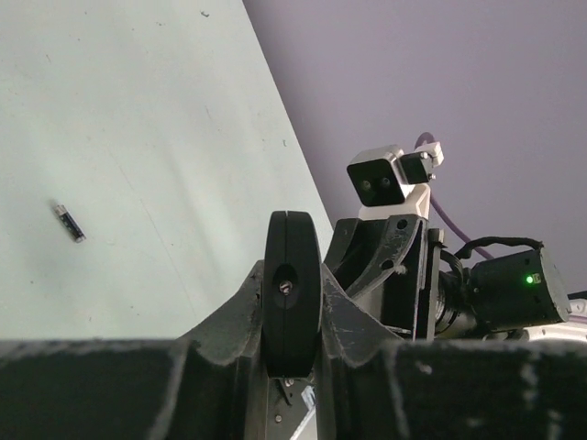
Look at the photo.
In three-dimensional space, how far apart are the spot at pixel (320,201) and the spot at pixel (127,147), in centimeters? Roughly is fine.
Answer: 45 cm
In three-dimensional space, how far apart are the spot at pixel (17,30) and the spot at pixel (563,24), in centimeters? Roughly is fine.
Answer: 77 cm
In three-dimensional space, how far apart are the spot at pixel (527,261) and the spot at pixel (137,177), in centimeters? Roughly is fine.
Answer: 44 cm
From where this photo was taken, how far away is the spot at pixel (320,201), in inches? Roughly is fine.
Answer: 34 in
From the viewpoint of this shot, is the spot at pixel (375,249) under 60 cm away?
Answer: yep
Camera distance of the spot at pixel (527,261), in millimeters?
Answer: 285 mm
